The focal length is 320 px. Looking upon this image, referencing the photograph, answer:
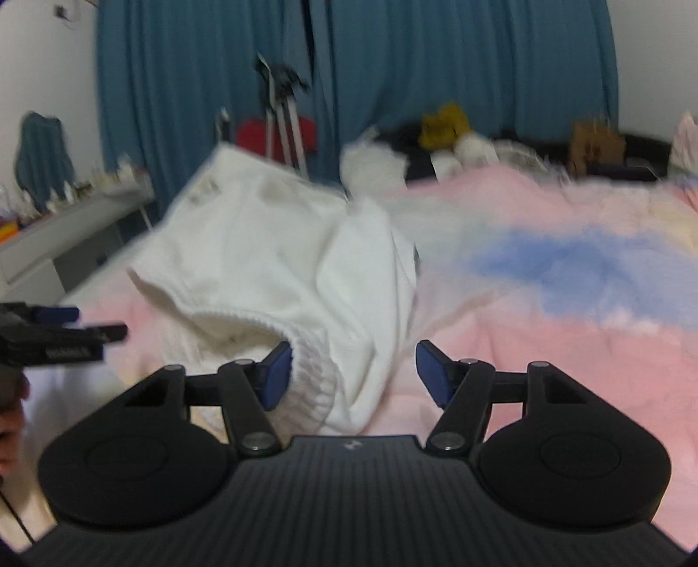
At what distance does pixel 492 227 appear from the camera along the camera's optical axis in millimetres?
465

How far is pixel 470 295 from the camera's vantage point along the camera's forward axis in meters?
0.325

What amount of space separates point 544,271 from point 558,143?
1.448 m

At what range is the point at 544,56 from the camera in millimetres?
1195

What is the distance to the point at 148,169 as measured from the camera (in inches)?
63.79

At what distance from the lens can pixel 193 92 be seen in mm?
1427

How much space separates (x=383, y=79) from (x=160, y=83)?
1283mm

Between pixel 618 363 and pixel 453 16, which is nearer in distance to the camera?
pixel 618 363

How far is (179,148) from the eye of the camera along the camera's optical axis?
1.578 m

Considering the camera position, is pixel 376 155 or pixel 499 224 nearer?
pixel 499 224

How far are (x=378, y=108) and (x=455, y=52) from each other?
0.503 meters

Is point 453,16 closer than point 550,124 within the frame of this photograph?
Yes

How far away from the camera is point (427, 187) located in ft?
2.149

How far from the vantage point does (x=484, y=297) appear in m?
0.314

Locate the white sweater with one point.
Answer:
(279, 266)

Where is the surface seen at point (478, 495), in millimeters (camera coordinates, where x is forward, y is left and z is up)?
(43, -21, -38)

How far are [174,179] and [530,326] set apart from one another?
1.963 m

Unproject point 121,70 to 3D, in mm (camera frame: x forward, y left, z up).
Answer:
(1329, 1472, 1268)
